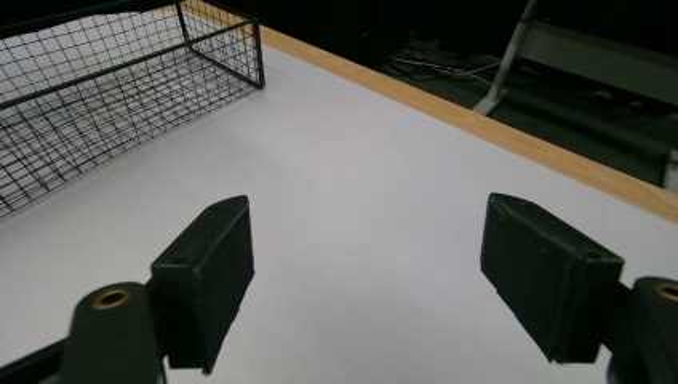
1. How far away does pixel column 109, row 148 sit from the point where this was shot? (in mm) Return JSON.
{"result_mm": 319}
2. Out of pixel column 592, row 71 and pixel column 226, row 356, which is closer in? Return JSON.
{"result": "pixel column 226, row 356"}
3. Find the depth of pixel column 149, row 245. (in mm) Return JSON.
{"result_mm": 250}
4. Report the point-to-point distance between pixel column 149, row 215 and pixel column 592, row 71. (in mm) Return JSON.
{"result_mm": 1675}
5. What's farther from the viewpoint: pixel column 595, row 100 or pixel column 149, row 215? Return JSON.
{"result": "pixel column 595, row 100"}
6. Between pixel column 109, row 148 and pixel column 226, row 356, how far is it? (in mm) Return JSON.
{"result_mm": 231}
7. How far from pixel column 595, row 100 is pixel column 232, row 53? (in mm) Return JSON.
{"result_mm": 1944}
